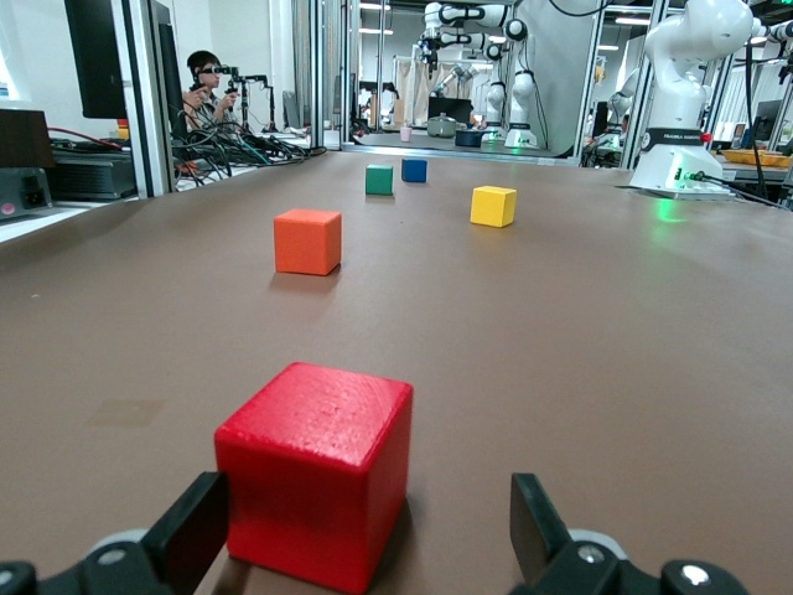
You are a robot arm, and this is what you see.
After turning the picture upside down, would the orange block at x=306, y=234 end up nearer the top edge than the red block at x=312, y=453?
No
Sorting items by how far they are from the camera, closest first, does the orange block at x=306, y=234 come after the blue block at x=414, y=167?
No
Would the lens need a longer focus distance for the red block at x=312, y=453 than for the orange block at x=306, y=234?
No
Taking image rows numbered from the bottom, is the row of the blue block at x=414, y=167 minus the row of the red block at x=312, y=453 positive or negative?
Positive
